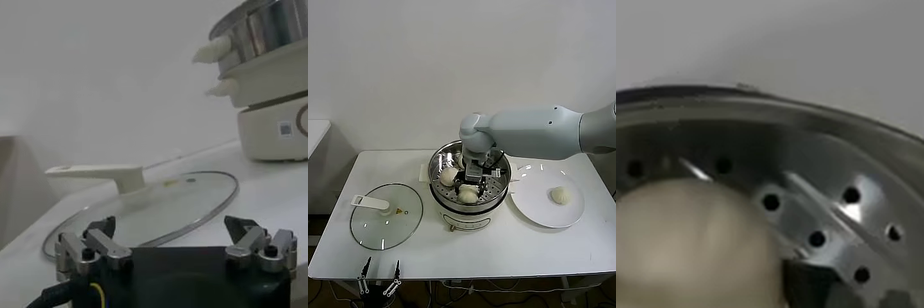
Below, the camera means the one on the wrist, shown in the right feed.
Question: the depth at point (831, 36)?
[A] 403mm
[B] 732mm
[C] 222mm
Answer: [A]

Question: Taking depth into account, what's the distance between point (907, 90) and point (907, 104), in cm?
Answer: 1.0cm

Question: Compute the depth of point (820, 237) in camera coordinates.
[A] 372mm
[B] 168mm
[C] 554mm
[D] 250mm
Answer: [D]

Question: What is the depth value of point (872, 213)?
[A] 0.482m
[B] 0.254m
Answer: [B]

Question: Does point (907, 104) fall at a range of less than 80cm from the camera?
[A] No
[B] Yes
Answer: [B]

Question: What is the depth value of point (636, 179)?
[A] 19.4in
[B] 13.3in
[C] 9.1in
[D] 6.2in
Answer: [C]

